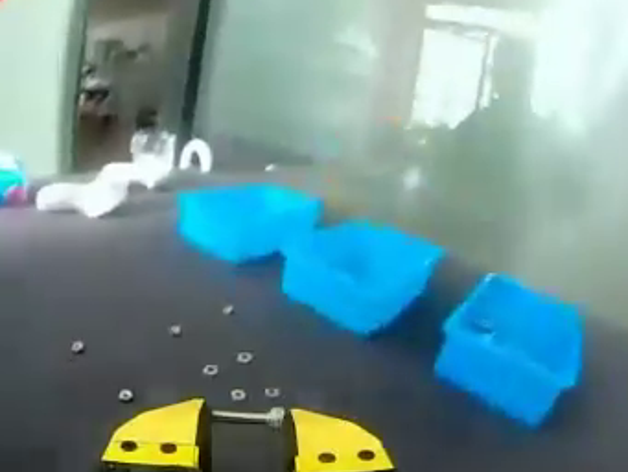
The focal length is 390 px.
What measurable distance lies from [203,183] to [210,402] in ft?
1.795

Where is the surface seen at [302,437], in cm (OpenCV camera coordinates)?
(-0.1, 5.1, 9.0)

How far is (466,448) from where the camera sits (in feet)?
0.738

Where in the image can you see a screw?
[253, 417]

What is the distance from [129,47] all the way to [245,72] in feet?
3.153

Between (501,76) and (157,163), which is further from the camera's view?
(157,163)

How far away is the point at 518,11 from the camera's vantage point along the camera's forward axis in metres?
0.450

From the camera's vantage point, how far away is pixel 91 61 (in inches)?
54.95

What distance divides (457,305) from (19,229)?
0.541 m

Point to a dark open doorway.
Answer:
(144, 47)

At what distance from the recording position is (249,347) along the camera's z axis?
0.296m

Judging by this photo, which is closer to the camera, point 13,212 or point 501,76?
point 13,212

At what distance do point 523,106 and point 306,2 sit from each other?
44.8 cm

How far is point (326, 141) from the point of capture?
70.9cm

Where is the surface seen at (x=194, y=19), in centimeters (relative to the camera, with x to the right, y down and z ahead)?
(-27.2, -52.2, 80.1)

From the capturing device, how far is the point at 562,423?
0.250 metres

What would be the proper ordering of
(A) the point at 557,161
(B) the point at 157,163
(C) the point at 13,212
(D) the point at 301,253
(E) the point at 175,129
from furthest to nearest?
(E) the point at 175,129, (B) the point at 157,163, (A) the point at 557,161, (C) the point at 13,212, (D) the point at 301,253

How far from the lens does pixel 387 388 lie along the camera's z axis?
0.279 m

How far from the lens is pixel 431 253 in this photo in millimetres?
440

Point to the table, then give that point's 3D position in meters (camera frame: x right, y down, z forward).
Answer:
[13, 397], at (-0.184, 0.106, 0.177)
